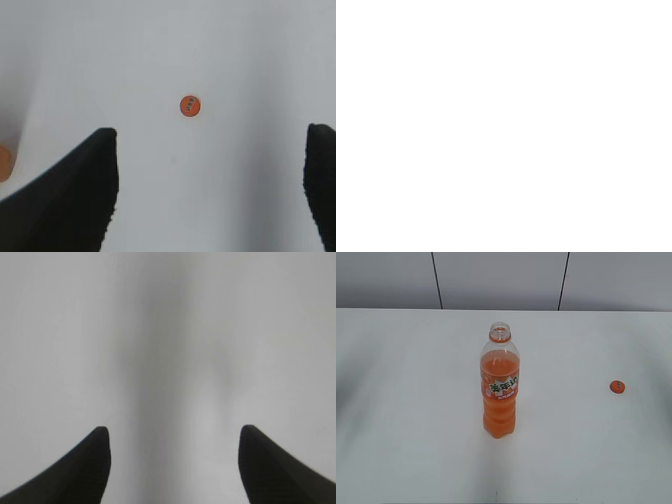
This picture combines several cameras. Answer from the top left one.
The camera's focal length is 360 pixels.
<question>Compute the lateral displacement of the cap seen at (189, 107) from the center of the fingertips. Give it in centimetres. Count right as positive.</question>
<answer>-2.8</answer>
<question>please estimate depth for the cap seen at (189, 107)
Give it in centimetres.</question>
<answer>52.8</answer>
